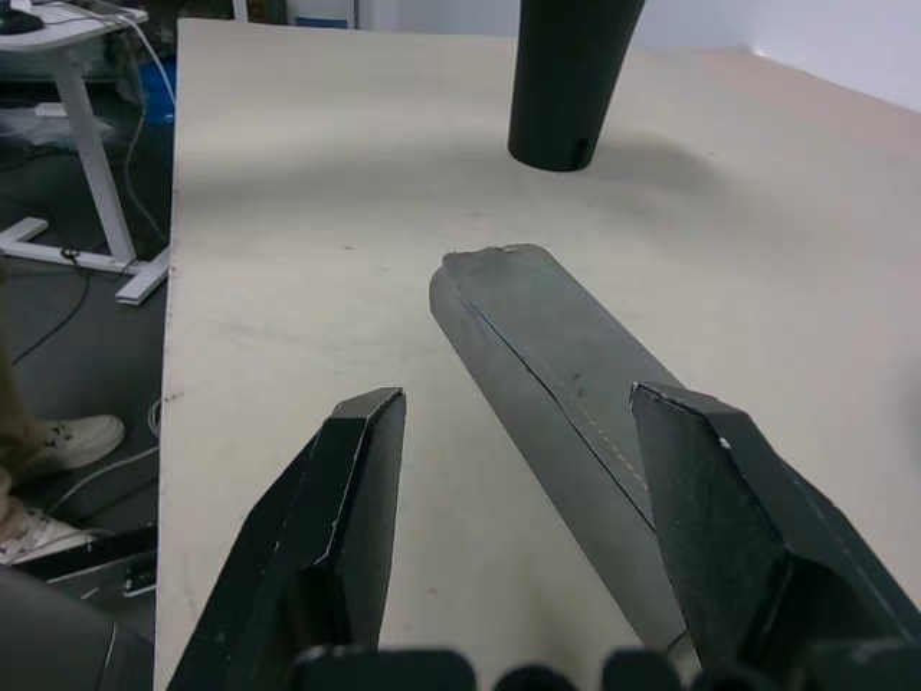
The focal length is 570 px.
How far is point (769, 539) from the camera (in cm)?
6.3
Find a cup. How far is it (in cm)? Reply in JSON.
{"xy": [570, 78], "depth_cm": 33.4}
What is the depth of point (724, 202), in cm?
36.1
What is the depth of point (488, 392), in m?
0.198
